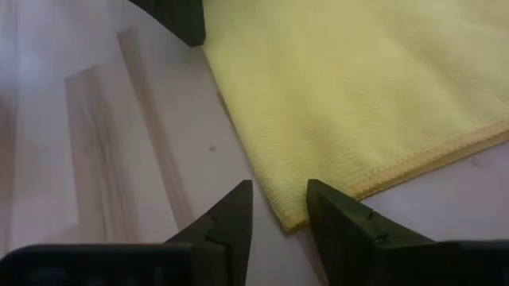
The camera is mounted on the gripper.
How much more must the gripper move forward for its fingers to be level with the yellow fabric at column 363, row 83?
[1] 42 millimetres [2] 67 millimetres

[1]

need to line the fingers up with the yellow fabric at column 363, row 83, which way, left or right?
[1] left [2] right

[2]

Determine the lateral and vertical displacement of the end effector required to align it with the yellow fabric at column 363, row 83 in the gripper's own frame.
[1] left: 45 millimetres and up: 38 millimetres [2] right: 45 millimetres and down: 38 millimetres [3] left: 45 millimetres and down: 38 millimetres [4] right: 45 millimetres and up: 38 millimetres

[4]

